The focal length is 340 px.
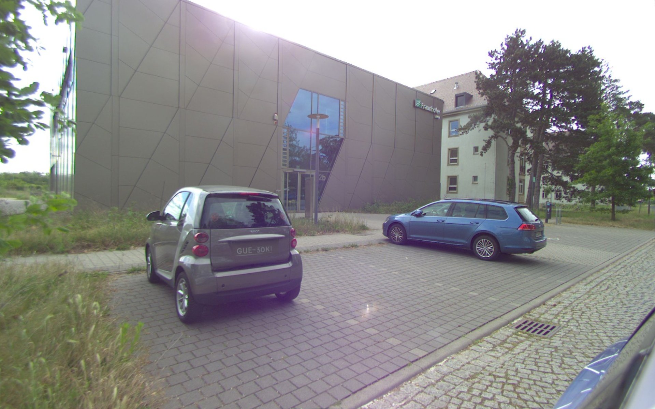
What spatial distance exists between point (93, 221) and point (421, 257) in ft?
27.7

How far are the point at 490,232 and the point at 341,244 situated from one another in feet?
12.8

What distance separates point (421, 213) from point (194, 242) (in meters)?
7.45

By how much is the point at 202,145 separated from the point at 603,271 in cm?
1587

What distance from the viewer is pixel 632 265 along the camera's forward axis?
8234 millimetres

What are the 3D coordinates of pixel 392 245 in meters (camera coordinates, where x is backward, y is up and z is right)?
(-9.95, -1.28, 2.04)

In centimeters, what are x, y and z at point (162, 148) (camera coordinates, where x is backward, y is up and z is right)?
(-1552, 229, -738)

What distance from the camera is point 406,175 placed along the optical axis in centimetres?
2783

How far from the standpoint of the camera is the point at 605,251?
10.7m

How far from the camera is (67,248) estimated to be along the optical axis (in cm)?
717

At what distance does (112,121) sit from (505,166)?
4038cm

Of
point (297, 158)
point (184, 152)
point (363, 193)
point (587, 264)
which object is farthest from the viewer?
point (297, 158)

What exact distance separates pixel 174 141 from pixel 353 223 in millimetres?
9205

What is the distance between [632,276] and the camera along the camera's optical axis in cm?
690

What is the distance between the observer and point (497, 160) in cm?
3894

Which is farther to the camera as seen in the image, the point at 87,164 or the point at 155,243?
the point at 87,164

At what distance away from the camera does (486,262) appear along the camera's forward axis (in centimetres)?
817

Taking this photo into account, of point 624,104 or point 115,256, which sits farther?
point 624,104

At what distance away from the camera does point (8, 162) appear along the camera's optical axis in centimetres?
296

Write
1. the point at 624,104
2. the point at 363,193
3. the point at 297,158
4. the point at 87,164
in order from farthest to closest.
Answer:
the point at 624,104
the point at 297,158
the point at 363,193
the point at 87,164

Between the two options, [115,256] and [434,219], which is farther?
[434,219]

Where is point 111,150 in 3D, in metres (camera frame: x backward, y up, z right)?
(-14.24, 2.02, -8.90)

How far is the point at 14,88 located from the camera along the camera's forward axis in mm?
2749
